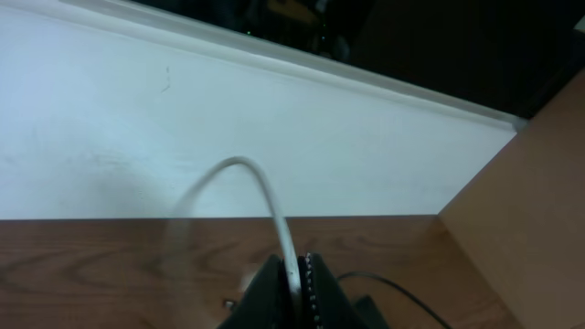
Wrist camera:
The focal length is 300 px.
Question: How far into the scene is the spot at pixel x=225, y=47, counting from the camera? Report lengths in cm.
Answer: 41 cm or so.

Question: Need depth of the spot at pixel x=366, y=151 from the camera. Report lengths in cm.
Answer: Somewhere near 66 cm.

Question: Quick one: depth of the spot at pixel x=257, y=298? Report lengths in cm.
Answer: Looks like 7 cm.

